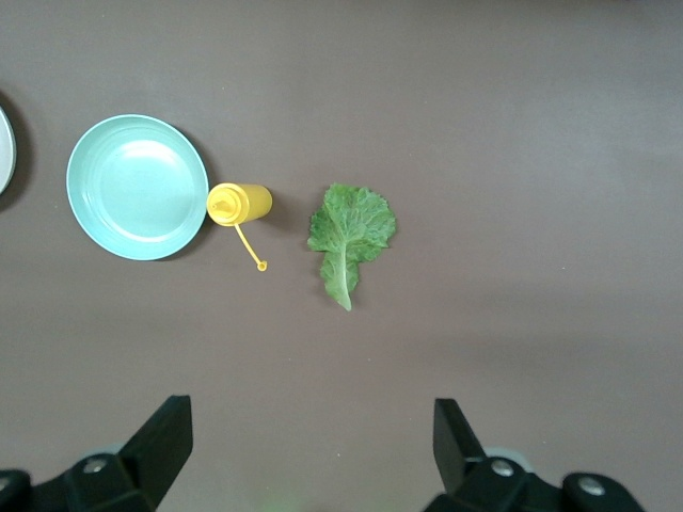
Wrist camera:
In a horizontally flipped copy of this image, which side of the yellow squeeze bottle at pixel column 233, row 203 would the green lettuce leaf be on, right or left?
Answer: Left
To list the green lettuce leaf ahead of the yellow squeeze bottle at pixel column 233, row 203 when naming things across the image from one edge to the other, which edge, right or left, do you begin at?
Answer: Right
